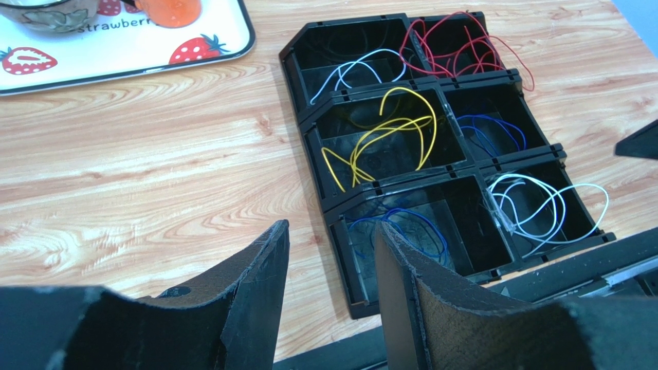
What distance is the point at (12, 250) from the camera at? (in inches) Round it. 14 in
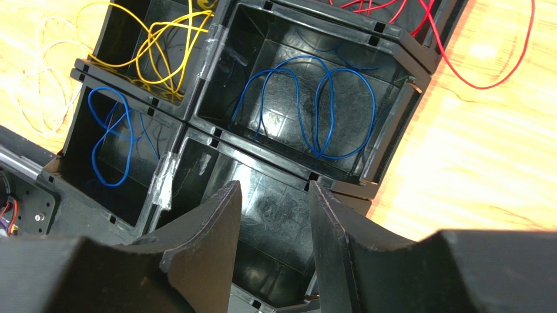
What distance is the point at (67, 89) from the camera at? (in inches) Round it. 15 in
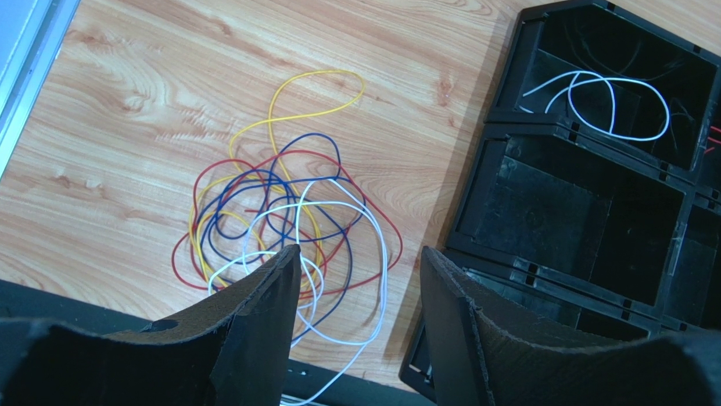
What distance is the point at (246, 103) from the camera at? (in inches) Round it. 13 in
